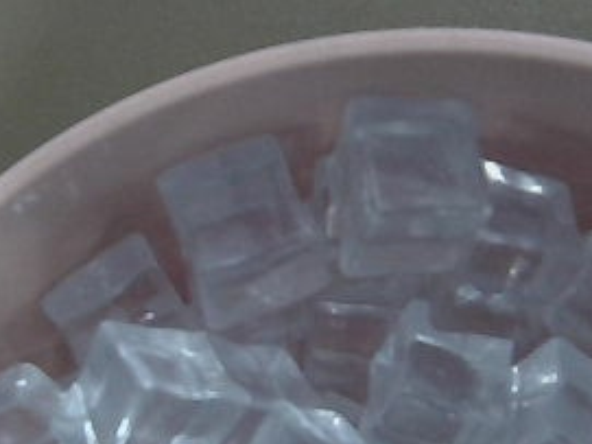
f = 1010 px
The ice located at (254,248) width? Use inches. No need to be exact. roughly 1 in
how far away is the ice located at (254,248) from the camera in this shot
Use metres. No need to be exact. roughly 0.17 m
